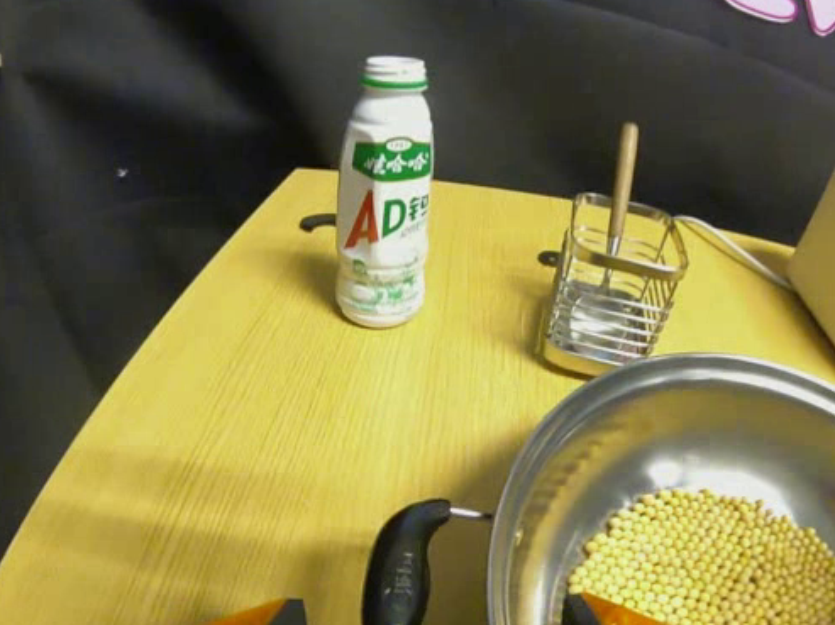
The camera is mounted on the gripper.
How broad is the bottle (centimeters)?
6 cm
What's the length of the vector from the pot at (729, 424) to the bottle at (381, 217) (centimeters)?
25 cm
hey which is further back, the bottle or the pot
the bottle
